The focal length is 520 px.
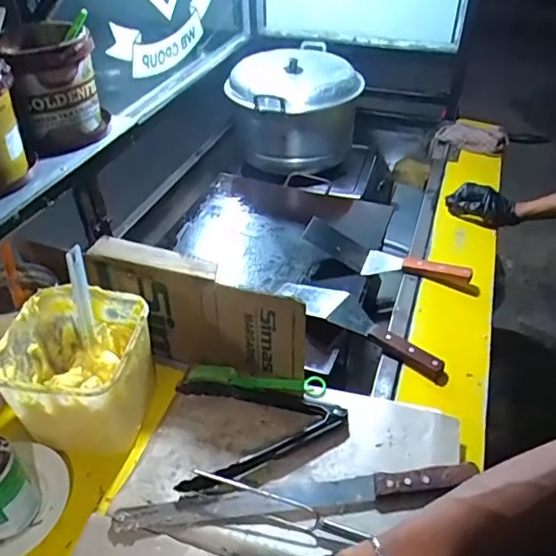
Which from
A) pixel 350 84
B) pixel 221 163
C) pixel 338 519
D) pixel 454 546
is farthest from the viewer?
pixel 221 163

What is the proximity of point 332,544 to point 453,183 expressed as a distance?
0.92 meters

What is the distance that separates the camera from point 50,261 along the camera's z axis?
766 mm

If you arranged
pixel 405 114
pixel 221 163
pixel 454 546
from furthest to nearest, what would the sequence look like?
pixel 405 114 → pixel 221 163 → pixel 454 546

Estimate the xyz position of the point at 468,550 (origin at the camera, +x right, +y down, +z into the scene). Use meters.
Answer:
(0.158, 0.226, 0.435)

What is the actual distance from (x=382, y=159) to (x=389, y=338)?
0.92 m

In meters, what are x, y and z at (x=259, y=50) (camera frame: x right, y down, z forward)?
(-0.046, -0.568, 1.291)

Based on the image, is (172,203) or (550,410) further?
(550,410)

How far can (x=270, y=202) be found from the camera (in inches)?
52.73

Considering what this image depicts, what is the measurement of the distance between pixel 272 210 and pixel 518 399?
3.793 ft

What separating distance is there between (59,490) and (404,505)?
39.9cm

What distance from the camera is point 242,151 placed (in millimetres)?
1386

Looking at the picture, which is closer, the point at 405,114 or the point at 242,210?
the point at 242,210

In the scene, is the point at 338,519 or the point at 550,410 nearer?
the point at 338,519

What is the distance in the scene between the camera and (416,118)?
1571 mm

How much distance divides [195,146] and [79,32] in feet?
2.34

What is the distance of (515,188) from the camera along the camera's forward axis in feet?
4.78

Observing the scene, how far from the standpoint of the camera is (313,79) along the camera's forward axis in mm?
1256

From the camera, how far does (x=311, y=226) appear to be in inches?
39.83

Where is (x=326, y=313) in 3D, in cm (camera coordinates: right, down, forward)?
(7.8, 5.6, 83.5)

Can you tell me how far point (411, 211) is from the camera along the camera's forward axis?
150.5 centimetres

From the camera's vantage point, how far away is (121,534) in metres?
0.57

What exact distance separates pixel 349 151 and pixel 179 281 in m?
0.93
